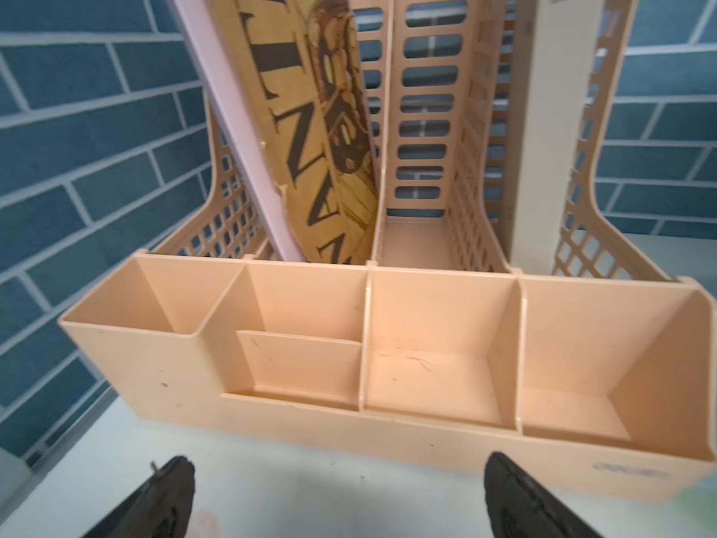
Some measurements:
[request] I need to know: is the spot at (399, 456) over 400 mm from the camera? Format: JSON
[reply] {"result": false}
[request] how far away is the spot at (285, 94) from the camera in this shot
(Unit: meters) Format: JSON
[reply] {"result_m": 0.185}
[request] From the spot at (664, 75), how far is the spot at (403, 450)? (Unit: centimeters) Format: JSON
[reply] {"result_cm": 44.5}
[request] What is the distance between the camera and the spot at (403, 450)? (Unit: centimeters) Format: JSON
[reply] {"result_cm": 16.8}
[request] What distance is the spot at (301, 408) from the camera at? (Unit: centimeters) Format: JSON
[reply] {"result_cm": 15.6}
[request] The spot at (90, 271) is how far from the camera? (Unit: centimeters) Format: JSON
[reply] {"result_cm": 24.7}
